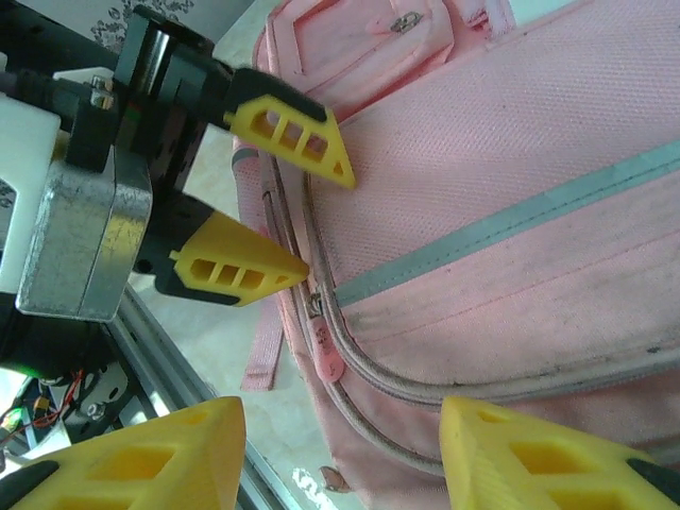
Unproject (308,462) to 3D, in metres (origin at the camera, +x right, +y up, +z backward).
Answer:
(-0.019, -0.122, -0.250)

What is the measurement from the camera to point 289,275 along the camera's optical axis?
0.642ft

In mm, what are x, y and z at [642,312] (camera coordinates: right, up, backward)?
(94, -17, -129)

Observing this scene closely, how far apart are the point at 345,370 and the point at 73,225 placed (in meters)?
0.124

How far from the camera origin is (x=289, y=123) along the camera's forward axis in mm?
174

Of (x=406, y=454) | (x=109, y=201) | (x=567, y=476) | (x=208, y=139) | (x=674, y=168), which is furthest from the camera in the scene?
(x=208, y=139)

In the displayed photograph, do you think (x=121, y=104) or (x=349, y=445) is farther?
(x=349, y=445)

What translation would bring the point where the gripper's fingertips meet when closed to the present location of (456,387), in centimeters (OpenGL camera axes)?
(4.1, -1.0, -5.5)

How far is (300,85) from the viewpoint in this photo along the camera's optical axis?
256 millimetres

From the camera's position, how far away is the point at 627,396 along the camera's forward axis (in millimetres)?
128

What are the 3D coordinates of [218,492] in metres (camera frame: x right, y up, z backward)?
(-0.022, -0.042, -0.075)

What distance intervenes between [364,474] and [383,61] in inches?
7.97

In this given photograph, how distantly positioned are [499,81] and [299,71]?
13.5 cm

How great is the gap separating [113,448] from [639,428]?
14.1 cm

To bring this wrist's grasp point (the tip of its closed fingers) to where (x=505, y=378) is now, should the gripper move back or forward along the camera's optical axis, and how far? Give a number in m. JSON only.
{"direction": "forward", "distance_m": 0.050}

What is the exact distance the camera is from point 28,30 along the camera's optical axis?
6.26 inches

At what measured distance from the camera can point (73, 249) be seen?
0.112 m

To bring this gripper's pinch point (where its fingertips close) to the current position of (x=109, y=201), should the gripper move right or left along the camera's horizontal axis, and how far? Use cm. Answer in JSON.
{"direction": "left", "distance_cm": 6.2}

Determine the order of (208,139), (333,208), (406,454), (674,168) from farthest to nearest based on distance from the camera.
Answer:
(208,139) > (333,208) > (406,454) > (674,168)

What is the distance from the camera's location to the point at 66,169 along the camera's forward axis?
0.108m

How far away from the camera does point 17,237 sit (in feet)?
0.359

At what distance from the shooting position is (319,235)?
0.661ft

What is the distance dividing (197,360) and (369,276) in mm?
212

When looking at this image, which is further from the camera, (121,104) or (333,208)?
(333,208)

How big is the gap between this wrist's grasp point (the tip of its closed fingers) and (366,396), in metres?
0.094

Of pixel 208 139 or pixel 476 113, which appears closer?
pixel 476 113

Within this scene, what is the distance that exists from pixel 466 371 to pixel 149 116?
150mm
